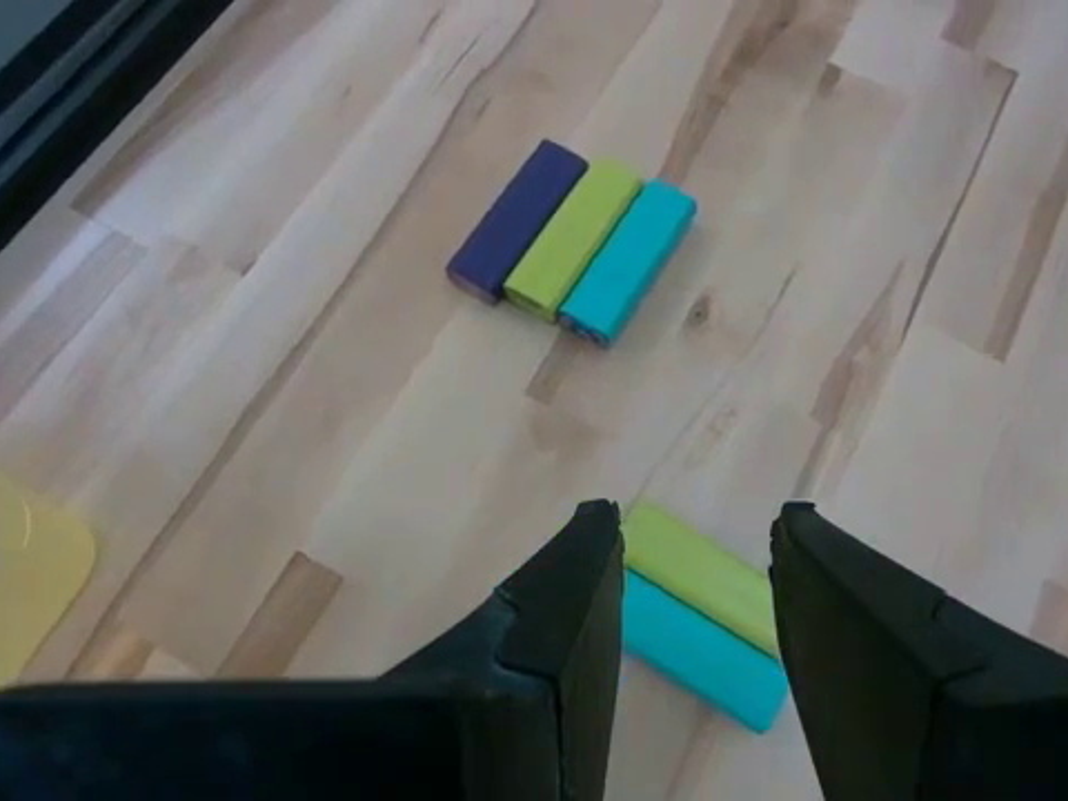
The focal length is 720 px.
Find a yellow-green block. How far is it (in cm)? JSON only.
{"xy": [541, 281], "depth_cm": 29.7}
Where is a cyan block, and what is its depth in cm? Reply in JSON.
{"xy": [639, 245], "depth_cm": 30.4}
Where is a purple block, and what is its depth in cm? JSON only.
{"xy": [517, 219], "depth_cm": 30.6}
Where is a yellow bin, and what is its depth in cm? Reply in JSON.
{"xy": [1, 546], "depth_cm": 22.6}
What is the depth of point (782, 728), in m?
0.263
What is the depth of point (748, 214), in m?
0.328
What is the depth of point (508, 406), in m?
0.295
